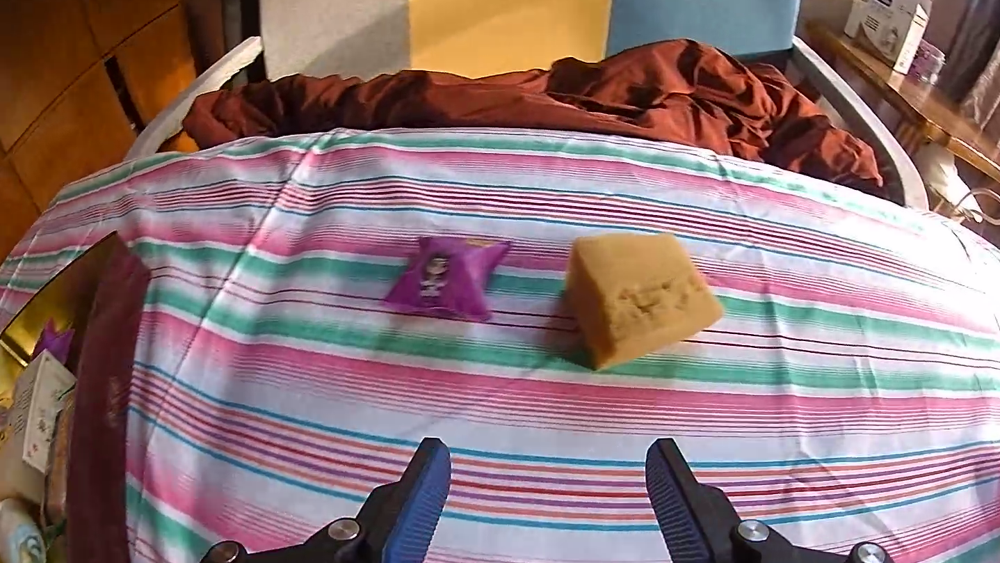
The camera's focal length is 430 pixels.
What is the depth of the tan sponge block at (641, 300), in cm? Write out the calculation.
Physical size ≈ 6.3 cm
Opposite edges: (614, 233), (661, 348)
Size in pixels = √((661 − 614)² + (348 − 233)²) = 124 px
Distance = focal length × physical size ÷ size in pixels = 430 × 6.3 ÷ 124 = 21.8 cm
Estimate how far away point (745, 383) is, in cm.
21.2
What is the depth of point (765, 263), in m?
0.258
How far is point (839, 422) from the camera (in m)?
0.199
